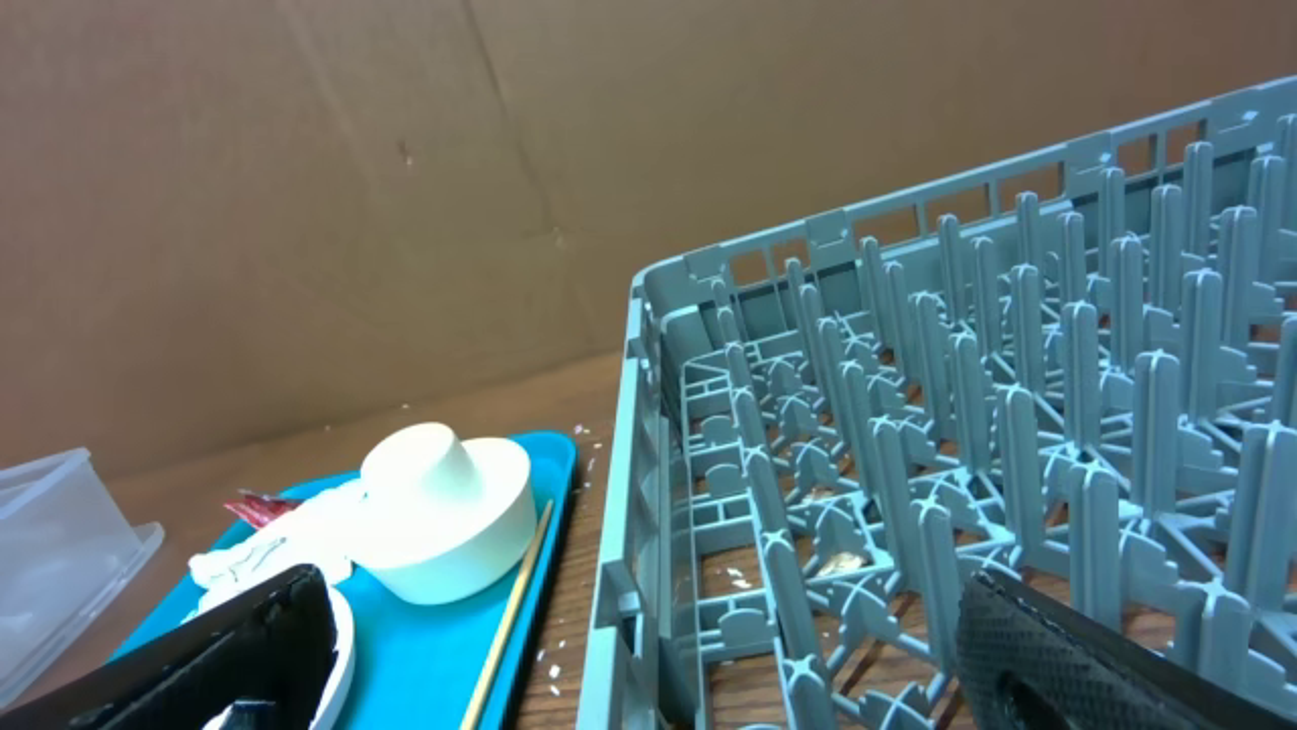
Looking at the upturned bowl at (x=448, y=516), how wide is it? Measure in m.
That'd be about 0.105 meters.
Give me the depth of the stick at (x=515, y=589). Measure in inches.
Around 14.6 inches.
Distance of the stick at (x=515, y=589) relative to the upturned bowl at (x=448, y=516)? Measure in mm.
Around 56 millimeters.
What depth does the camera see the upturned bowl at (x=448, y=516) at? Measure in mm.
The camera is 372 millimeters from the upturned bowl at (x=448, y=516).
